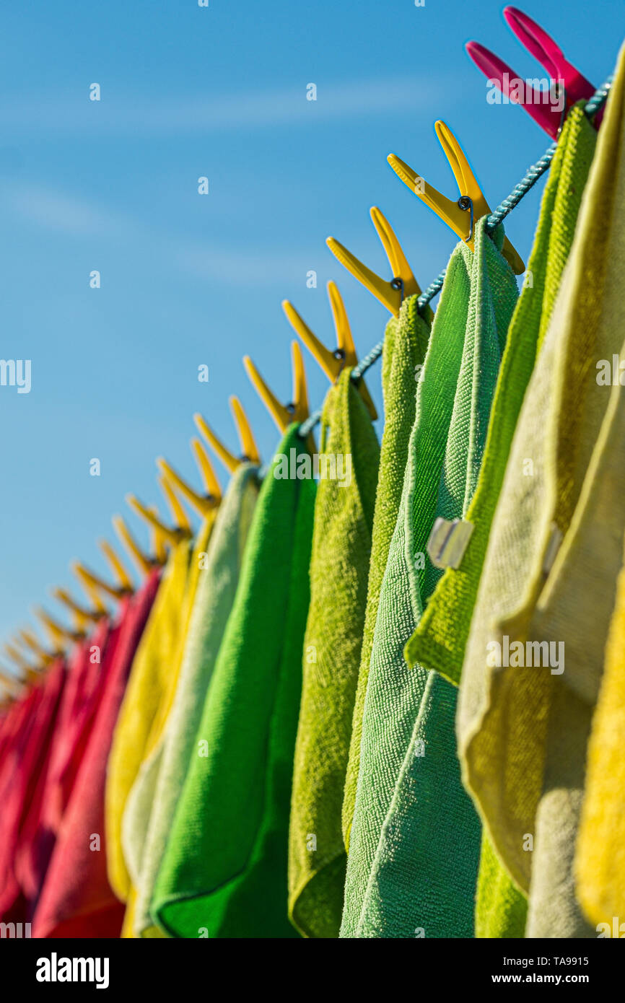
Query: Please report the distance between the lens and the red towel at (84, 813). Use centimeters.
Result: 118 centimeters.
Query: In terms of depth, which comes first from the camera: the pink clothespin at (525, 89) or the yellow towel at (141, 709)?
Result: The pink clothespin.
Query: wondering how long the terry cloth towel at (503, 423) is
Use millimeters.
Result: 346 millimeters.
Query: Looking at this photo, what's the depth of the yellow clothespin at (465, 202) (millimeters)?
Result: 787 millimeters.
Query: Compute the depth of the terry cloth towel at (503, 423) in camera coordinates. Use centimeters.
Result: 66 centimeters.
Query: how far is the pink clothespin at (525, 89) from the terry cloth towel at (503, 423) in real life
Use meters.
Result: 0.15 meters.
